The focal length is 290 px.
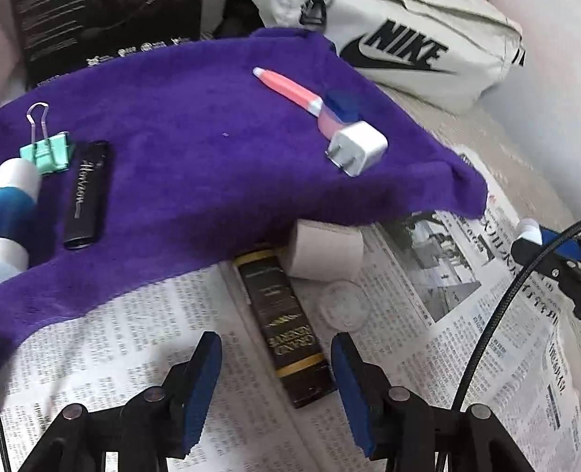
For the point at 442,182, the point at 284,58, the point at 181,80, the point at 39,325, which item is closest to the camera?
the point at 39,325

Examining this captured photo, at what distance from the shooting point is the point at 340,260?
128 millimetres

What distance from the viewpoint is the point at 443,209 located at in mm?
197

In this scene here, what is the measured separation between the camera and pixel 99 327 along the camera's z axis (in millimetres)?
111

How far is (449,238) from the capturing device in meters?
0.187

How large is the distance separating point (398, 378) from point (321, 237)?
0.270 feet

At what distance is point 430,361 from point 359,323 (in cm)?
4.9

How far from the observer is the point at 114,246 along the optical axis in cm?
9.8

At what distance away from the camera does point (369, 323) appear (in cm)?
14.1

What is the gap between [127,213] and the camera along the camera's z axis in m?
0.142

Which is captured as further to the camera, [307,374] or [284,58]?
[284,58]

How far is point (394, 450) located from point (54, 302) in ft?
0.454

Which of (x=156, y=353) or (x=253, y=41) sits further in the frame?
(x=253, y=41)

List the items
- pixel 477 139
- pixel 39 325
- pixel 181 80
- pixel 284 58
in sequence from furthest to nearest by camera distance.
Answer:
pixel 477 139
pixel 284 58
pixel 181 80
pixel 39 325

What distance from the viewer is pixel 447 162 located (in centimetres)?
17.1

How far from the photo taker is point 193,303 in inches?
5.05

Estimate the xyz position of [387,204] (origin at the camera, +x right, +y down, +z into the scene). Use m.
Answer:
(0.058, -0.019, 0.165)

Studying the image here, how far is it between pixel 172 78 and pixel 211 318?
0.710 ft

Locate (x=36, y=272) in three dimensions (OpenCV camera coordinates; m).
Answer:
(-0.104, 0.012, 0.083)

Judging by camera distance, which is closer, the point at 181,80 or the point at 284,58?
the point at 181,80

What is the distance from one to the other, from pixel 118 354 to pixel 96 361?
0.013 m

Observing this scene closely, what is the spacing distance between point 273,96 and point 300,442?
24.9 centimetres

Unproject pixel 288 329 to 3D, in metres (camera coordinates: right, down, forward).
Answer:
(-0.001, 0.041, 0.121)
